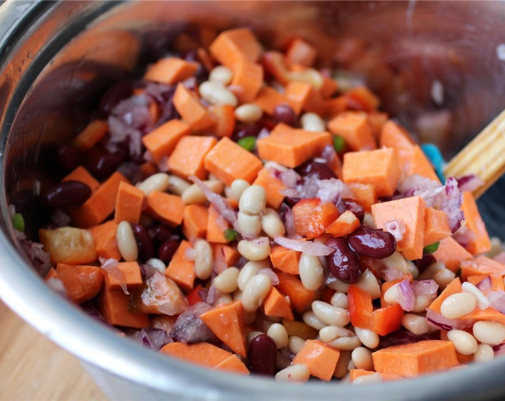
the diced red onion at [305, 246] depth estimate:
25 cm.
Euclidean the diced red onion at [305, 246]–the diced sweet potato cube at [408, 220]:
3 cm.
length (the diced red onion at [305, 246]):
2 cm.
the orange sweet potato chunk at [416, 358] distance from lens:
23 cm.
